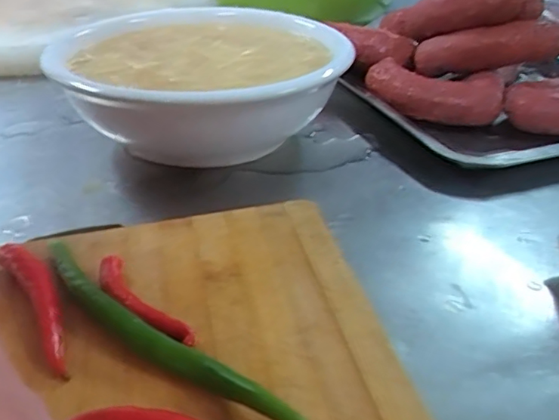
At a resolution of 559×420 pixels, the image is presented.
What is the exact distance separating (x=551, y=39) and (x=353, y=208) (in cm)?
26.6

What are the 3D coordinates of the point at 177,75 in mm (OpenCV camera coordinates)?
(-78, -102, 423)

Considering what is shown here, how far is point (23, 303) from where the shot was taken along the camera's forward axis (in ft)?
0.891

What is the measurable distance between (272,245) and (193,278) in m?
0.048

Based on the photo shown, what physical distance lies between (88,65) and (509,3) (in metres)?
0.357

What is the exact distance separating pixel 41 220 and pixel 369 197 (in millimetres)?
230

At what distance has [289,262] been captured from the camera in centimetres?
29.0

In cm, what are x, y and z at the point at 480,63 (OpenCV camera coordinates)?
(18.3, -13.4, 50.4)

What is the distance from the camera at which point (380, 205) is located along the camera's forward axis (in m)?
0.385

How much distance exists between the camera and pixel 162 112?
1.180 feet

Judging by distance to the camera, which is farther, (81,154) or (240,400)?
(81,154)

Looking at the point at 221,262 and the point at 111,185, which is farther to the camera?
the point at 111,185

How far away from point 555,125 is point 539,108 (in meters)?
0.021

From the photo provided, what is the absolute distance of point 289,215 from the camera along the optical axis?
0.326 metres

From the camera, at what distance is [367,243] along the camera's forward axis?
34.7 cm

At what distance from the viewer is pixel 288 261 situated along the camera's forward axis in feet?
0.951

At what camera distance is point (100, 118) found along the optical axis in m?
0.398

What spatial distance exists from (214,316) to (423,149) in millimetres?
248

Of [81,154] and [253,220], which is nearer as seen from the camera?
[253,220]

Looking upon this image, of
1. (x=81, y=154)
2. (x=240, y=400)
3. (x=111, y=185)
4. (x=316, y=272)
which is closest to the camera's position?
(x=240, y=400)

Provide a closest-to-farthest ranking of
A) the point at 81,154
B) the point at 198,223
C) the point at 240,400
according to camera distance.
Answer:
1. the point at 240,400
2. the point at 198,223
3. the point at 81,154

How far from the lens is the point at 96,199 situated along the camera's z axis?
40.2 centimetres

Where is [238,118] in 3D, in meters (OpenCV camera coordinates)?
(-0.028, -0.061, 0.371)
